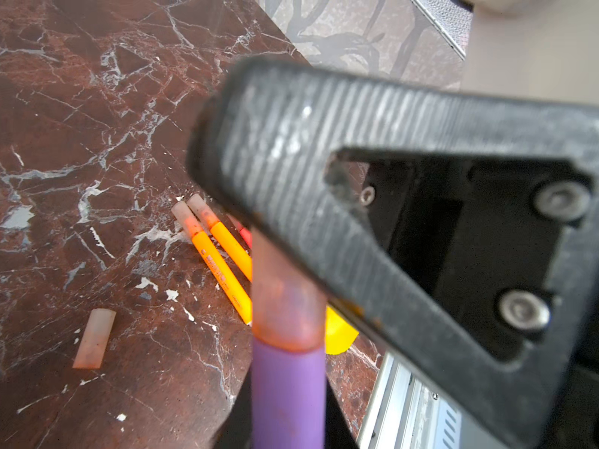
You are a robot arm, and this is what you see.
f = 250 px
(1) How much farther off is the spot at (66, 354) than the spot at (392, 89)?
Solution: Around 0.128m, I think.
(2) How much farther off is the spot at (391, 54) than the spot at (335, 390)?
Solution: Around 0.291m, I think.
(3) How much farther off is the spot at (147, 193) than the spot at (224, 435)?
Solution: Around 0.189m, I think.
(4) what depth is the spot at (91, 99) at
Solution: It's roughly 0.254m from the lens.
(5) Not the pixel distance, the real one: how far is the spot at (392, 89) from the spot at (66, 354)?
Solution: Best guess: 0.240m.
